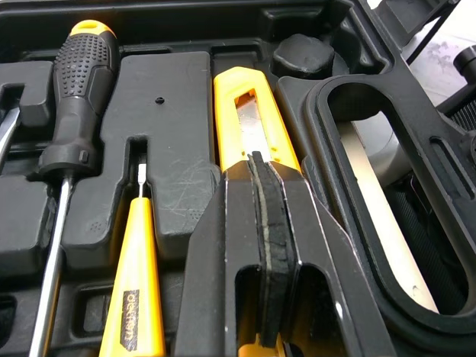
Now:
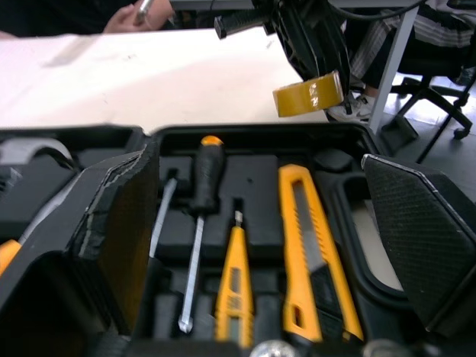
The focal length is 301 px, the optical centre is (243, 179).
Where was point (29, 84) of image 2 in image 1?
out of view
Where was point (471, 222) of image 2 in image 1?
on the gripper
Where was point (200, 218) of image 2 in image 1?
moved
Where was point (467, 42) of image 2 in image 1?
out of view
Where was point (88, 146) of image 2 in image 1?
out of view
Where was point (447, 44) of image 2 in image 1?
out of view
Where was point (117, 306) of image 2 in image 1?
on the gripper
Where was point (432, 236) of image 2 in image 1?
on the gripper
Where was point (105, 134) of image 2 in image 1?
out of view
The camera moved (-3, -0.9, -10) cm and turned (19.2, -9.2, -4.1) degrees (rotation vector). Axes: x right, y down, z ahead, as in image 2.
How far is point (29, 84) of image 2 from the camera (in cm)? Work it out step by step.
Same point in image 1: out of view, so can't triangulate
Estimated depth ≈ 42.9 cm
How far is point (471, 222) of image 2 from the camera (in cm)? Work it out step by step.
Same point in image 1: it moves with the camera, so can't triangulate
Estimated depth ≈ 6.0 cm
